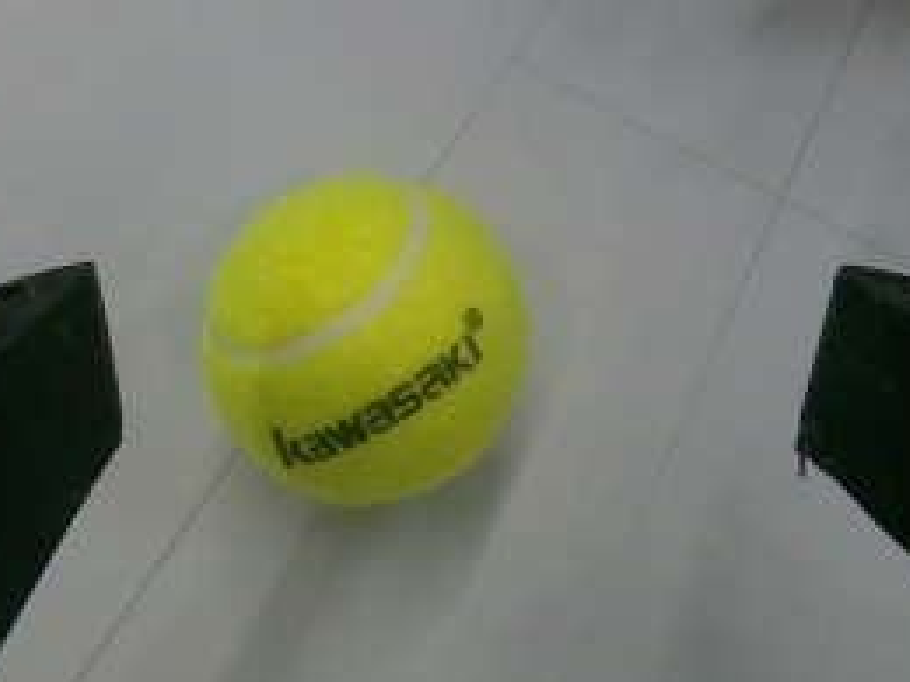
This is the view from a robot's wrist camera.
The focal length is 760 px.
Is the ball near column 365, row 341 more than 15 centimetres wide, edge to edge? No.
